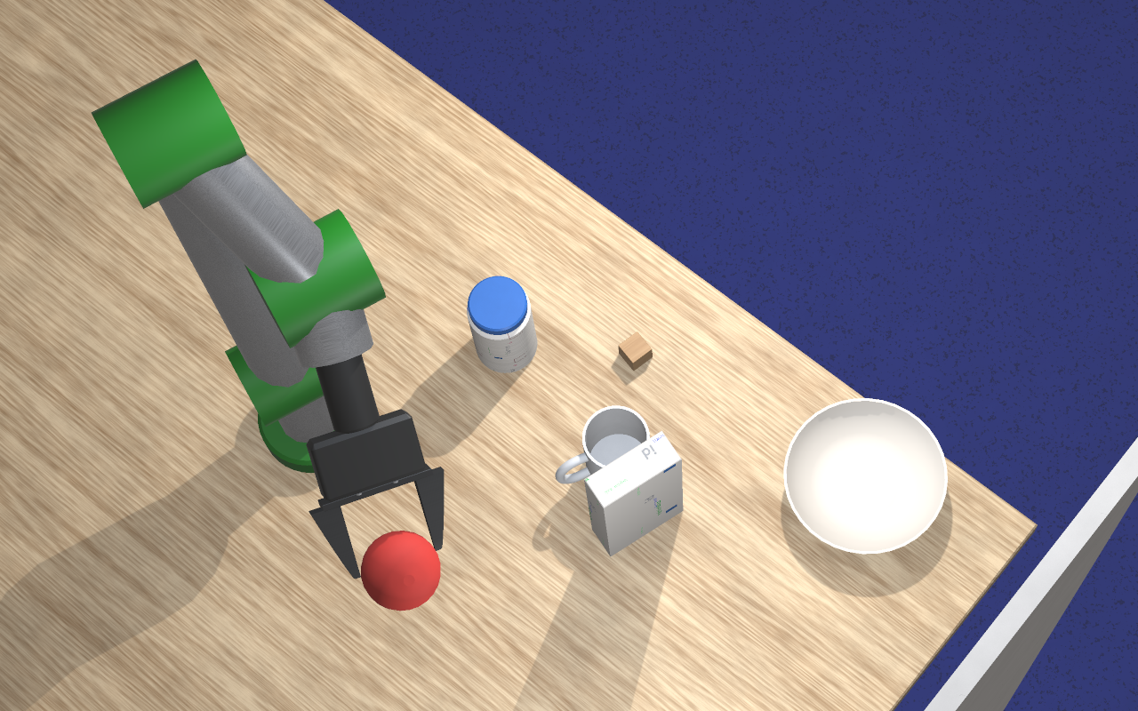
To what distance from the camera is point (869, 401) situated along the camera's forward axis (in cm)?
242.1

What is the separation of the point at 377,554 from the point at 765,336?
0.644 m

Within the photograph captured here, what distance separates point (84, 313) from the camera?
254.5 cm

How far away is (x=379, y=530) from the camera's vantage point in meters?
2.439

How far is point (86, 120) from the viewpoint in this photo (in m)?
2.629

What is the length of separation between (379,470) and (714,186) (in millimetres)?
1505

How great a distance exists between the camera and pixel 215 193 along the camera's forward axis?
184.6cm

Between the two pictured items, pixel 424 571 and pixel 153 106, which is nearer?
pixel 153 106

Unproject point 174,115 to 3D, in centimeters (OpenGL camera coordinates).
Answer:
(-31.0, 18.8, -179.5)

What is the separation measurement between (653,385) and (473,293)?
0.233 metres

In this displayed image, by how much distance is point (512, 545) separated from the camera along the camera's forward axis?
242.5 cm

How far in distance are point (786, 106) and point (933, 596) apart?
124.7 cm

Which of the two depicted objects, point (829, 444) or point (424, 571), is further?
point (829, 444)

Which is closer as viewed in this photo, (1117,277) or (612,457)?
(612,457)

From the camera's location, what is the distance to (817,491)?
2421 millimetres

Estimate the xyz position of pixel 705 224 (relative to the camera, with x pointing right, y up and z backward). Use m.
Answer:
(0.203, 0.195, -3.395)

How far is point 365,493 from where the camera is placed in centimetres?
200.8
